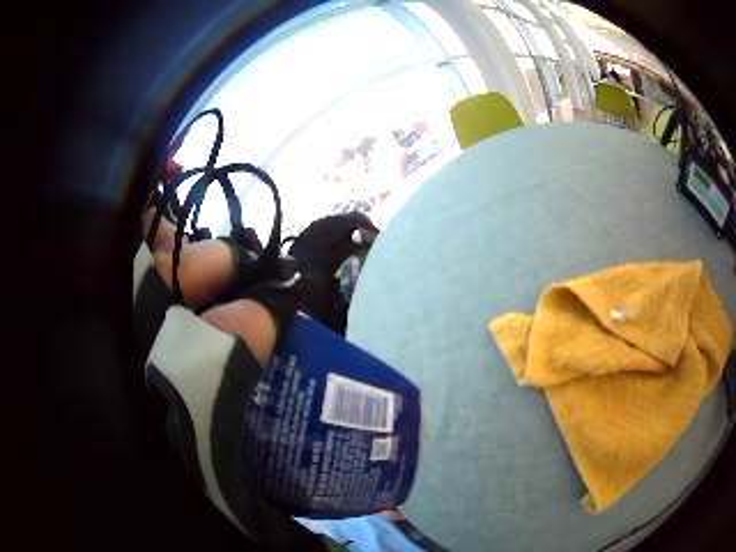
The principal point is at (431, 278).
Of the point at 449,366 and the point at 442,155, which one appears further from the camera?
the point at 442,155

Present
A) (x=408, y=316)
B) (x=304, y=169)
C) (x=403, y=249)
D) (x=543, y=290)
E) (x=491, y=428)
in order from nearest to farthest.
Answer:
(x=491, y=428) < (x=543, y=290) < (x=408, y=316) < (x=403, y=249) < (x=304, y=169)

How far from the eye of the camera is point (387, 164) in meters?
2.926

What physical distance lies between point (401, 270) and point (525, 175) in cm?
30.2

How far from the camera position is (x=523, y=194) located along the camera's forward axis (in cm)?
27.9

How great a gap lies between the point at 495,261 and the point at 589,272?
0.396ft

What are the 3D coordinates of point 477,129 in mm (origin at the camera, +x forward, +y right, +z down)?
(745, 232, -755)

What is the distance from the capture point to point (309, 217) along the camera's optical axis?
9.470 feet

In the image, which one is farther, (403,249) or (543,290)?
(403,249)

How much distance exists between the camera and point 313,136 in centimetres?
226.4

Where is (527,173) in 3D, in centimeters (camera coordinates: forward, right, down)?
(30.3, 19.0, -20.7)

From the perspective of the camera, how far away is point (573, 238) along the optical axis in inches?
7.45

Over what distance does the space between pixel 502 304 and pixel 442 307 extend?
0.078m

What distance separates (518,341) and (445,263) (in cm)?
16.4

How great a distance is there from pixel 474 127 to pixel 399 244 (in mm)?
839

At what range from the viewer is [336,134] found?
93.59 inches

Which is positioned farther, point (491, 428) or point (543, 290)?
point (543, 290)

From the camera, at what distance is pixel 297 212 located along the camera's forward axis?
2.768 m

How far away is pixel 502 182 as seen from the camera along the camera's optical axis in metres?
0.327

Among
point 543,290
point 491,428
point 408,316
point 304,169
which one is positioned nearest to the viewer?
point 491,428

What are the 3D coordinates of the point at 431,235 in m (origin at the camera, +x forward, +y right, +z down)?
(0.344, -0.001, -0.079)

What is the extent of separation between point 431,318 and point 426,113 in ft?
12.601

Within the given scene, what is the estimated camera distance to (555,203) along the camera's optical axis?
232 millimetres
